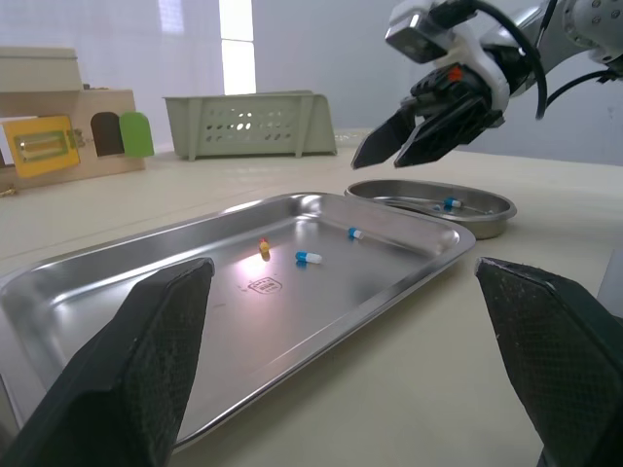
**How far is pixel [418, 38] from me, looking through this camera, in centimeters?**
28.7 centimeters.

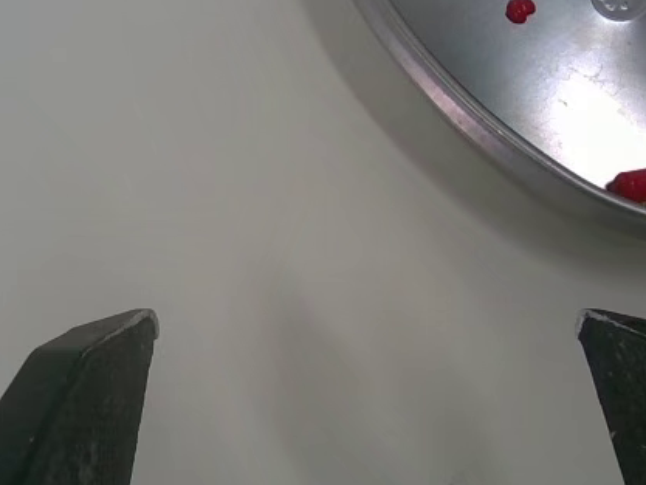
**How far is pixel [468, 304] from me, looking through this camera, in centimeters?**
15.1 centimeters.

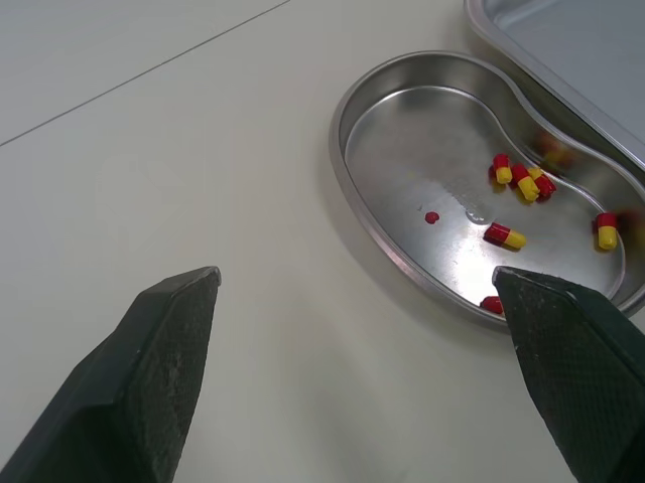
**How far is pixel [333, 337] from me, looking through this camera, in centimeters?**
18.9 centimeters.

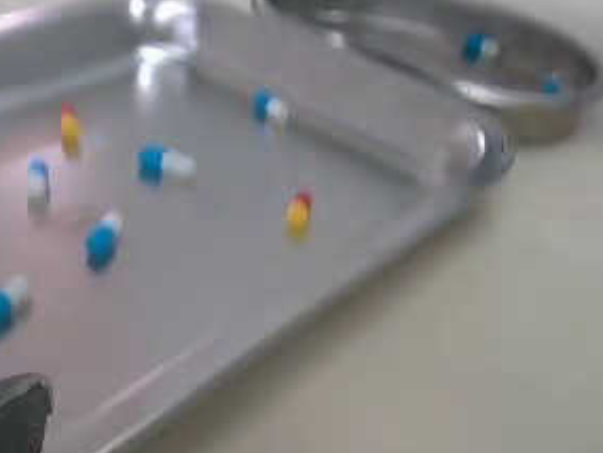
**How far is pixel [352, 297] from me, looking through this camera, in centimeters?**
26.8 centimeters.

